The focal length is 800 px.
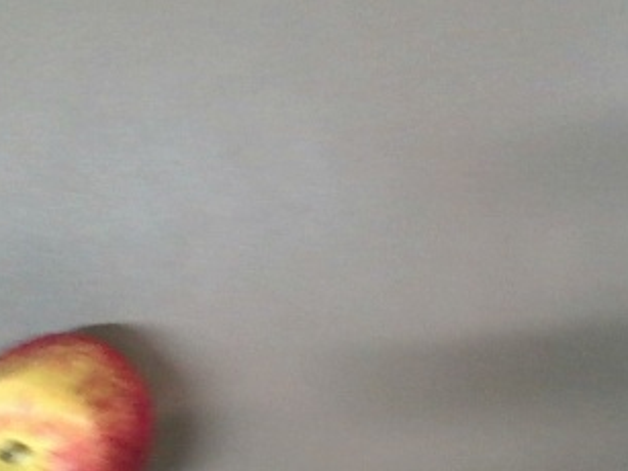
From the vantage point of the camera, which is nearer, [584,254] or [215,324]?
[584,254]

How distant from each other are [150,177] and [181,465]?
117 millimetres

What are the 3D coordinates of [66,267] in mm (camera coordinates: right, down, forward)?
(-99, 13, 321)

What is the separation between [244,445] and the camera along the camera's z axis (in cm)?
31.7

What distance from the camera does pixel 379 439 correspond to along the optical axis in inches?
12.16

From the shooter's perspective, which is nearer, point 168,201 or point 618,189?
point 618,189

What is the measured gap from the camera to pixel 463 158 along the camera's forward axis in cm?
29.6

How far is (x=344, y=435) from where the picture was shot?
311 mm

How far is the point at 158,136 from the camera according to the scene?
1.023 ft

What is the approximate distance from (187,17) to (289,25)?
0.040 metres

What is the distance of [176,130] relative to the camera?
0.311m

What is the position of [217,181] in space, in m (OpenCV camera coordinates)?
(-0.037, -0.021, 0.310)

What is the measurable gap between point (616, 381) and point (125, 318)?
193 millimetres

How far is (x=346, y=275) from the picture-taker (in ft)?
1.003

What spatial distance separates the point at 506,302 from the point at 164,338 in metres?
0.135

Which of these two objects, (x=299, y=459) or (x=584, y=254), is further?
(x=299, y=459)

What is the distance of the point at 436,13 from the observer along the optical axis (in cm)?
29.4
